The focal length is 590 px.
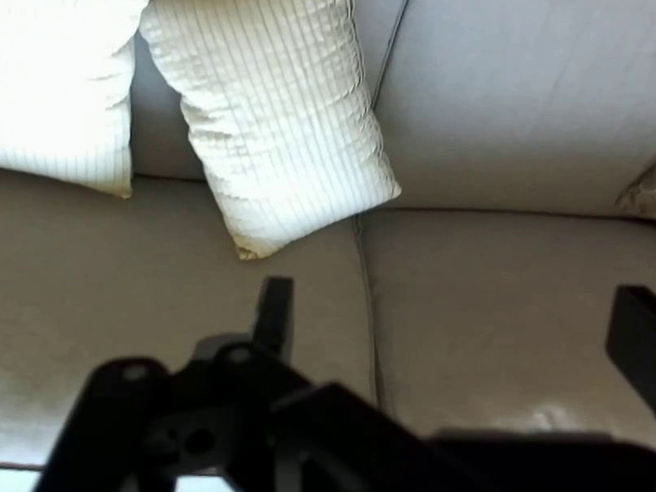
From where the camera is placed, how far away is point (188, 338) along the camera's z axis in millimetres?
823

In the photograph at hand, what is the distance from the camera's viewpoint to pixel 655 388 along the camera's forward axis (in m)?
0.14

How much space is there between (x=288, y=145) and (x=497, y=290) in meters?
0.47

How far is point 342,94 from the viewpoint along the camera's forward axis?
812 mm

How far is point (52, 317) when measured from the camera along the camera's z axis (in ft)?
2.60

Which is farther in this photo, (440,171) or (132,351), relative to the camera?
(440,171)

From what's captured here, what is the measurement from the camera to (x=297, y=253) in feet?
3.20

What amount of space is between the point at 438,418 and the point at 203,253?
42.8 cm

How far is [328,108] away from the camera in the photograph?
2.656ft

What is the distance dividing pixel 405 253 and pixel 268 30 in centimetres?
48.9

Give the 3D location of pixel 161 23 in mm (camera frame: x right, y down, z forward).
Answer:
(-212, -283, 756)

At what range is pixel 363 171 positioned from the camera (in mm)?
885

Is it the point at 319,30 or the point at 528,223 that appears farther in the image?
the point at 528,223

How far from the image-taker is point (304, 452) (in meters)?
0.09

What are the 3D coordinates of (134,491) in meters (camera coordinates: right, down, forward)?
(-0.028, 0.035, 0.086)

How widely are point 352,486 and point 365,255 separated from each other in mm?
982

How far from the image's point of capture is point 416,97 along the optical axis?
1000 millimetres

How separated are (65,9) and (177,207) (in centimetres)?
37.0

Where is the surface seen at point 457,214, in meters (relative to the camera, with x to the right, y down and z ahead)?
(0.260, -0.064, 1.191)

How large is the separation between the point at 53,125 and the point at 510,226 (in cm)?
84.1

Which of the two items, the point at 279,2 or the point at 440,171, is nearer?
the point at 279,2
